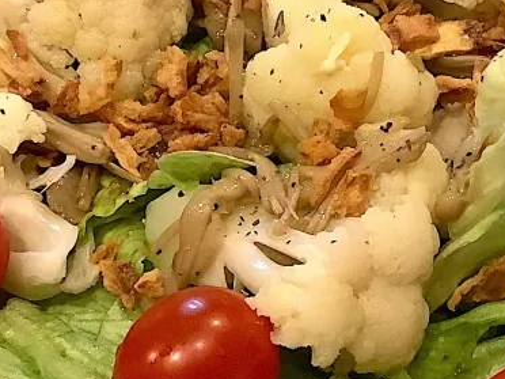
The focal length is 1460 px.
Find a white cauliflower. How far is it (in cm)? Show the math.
Position in the image: (340, 271)
Edge pixels: (150, 238), (432, 262)
Span in pixels = √((432 − 150)² + (262 − 238)²) = 283 px
True span ≈ 5.0 cm
Distance = focal length × true span ÷ span in pixels = 1460 × 5.0 ÷ 283 = 25.8 cm
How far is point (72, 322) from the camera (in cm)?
26.7
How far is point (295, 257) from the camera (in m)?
0.255
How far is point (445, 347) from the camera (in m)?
0.267
